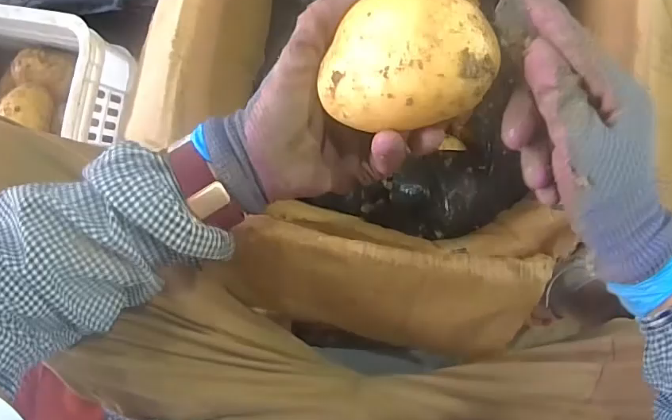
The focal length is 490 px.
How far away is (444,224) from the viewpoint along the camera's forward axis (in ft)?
1.639

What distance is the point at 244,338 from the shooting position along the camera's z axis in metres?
0.403

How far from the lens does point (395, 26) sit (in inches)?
8.82

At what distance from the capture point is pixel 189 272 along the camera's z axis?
407 millimetres

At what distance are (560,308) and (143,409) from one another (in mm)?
501

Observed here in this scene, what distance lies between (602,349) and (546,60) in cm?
23.7

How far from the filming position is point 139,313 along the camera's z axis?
0.350m

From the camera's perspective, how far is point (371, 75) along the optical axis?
9.21 inches

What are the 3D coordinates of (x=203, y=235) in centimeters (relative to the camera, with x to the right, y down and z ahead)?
(-7.4, 1.6, 26.9)

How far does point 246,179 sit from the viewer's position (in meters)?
0.278

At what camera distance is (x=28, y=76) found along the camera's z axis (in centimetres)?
56.7

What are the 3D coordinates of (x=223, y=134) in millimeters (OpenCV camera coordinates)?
(-64, -42, 274)

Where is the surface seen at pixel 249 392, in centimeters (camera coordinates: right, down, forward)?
(-7.2, 15.3, 38.2)

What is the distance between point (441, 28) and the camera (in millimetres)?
215
